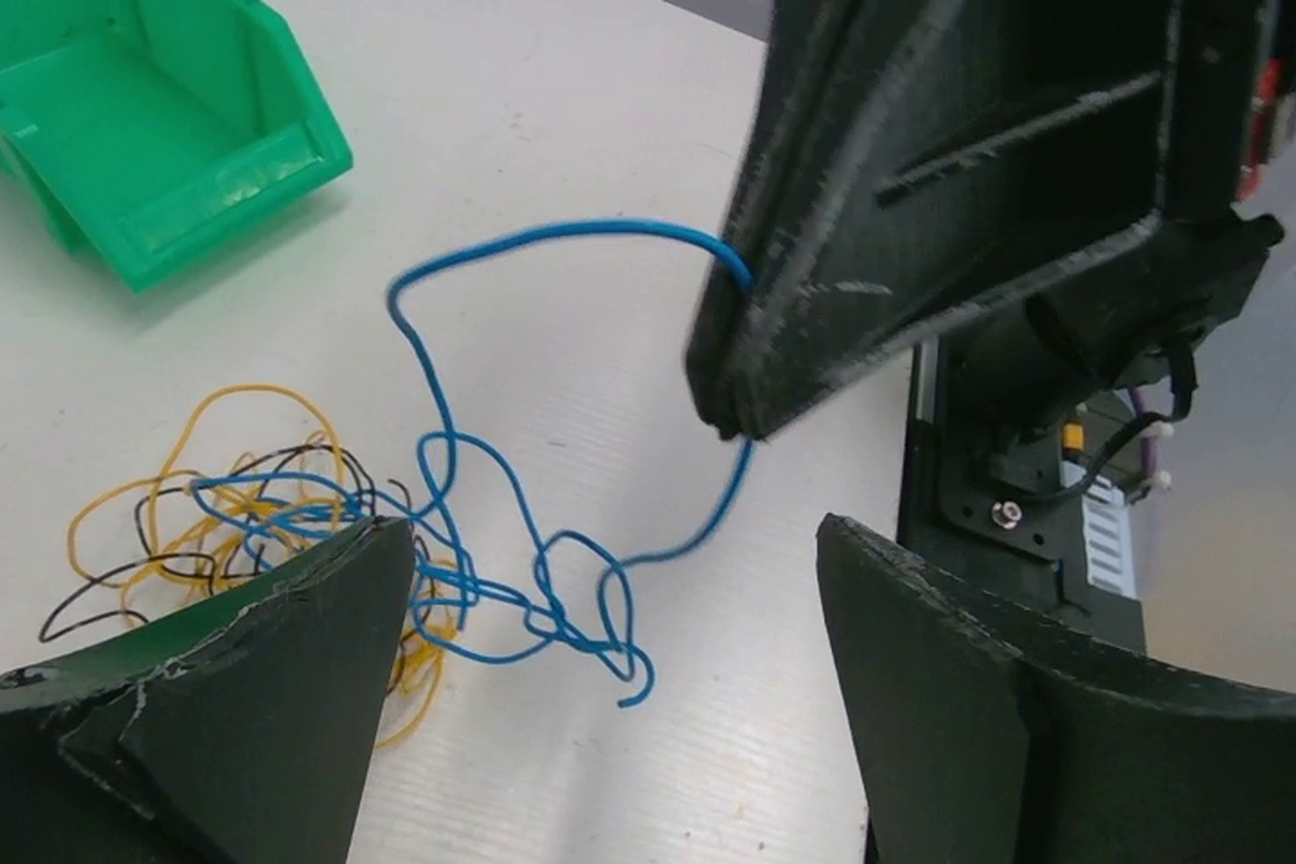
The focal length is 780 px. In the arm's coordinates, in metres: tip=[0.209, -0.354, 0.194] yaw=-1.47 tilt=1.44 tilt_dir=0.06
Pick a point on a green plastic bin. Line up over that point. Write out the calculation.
Green plastic bin: at (144, 107)
Spot straight below the gripper: (610, 536)
Error right in the picture ≈ -0.209 m
Error up in the picture ≈ 0.288 m
Picture right, in the arm's axes = (cos(yaw), sin(yaw)) = (cos(-1.47), sin(-1.47)) = (0.101, -0.995)
Picture up, in the arm's axes = (-sin(yaw), cos(yaw)) = (0.995, 0.101)
Move = error right * picture right + error up * picture up = -0.209 * (0.101, -0.995) + 0.288 * (0.995, 0.101) = (0.265, 0.237) m
New position = tip + move = (0.209, -0.354) + (0.265, 0.237) = (0.474, -0.117) m
Length of the move = sqrt(0.265^2 + 0.237^2) = 0.356 m
Lined up already (within 0.02 m)? 0.356 >= 0.02, so no
